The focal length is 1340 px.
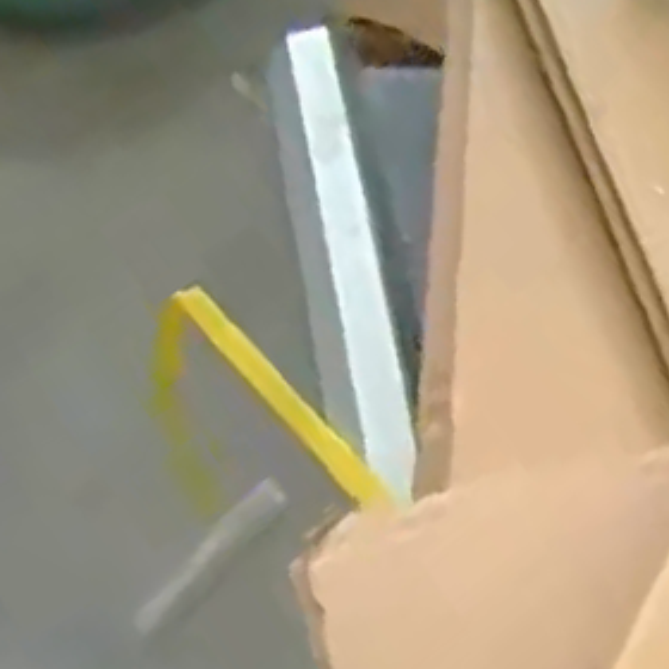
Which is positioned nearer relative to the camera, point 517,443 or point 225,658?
point 517,443

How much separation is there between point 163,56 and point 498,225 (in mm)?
1052

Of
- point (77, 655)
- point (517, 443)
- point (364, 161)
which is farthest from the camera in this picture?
point (77, 655)

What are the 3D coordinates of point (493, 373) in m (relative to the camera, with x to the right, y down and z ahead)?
(0.042, 0.010, 0.353)

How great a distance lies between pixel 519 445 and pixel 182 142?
0.727 m

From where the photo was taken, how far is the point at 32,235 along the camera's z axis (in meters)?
1.050

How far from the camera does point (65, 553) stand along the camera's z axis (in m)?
1.040

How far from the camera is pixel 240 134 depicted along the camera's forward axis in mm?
1012

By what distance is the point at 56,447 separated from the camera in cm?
105.7

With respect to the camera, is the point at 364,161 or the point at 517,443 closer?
the point at 517,443

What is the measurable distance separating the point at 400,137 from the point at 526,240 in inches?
5.16

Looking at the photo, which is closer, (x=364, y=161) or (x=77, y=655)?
(x=364, y=161)

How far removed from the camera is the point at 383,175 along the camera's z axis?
1.598 feet

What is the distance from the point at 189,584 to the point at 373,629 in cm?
64.3

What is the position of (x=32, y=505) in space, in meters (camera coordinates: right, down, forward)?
(-0.224, 0.125, 1.062)

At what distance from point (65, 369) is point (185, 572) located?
208 millimetres

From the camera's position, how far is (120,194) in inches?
40.41

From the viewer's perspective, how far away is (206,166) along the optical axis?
101.9cm

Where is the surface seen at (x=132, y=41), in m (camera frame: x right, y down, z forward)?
(-0.202, -0.294, 1.351)

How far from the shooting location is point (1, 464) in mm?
1068

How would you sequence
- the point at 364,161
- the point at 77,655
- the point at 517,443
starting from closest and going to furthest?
1. the point at 517,443
2. the point at 364,161
3. the point at 77,655

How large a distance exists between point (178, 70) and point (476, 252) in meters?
1.110

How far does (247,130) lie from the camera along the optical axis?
1.006 metres
